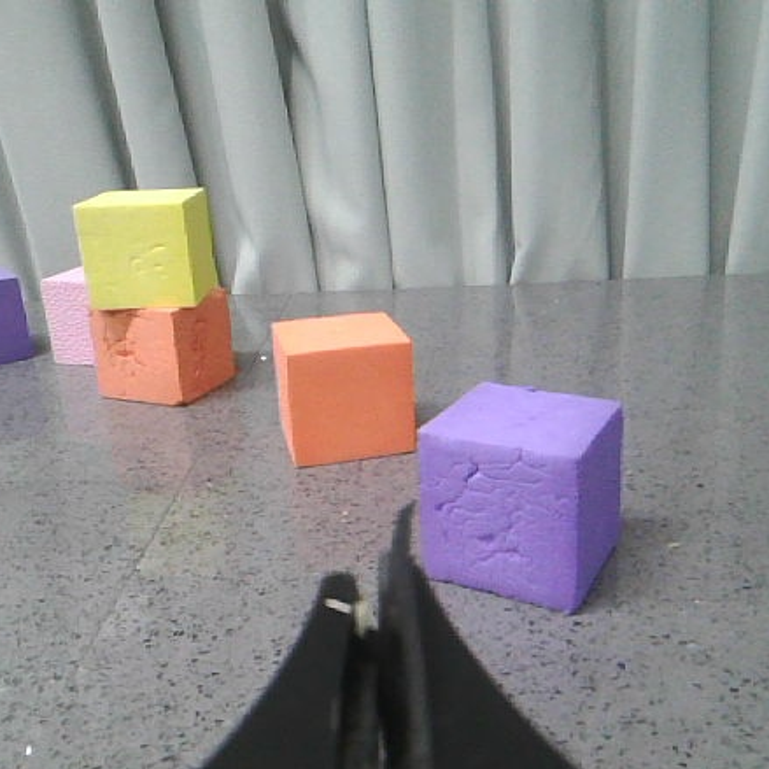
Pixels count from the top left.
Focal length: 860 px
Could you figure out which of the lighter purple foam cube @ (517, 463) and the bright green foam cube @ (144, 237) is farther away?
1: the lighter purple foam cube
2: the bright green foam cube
2
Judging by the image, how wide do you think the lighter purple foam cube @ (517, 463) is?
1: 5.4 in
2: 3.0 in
2
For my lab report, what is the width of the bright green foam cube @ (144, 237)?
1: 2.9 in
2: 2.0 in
1
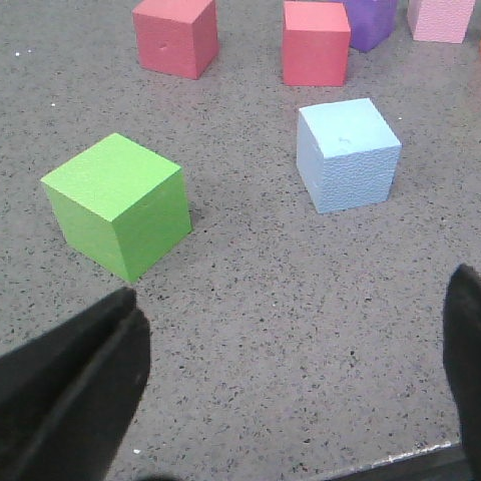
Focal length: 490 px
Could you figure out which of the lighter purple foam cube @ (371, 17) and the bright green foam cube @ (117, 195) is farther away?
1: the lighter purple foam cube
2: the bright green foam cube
1
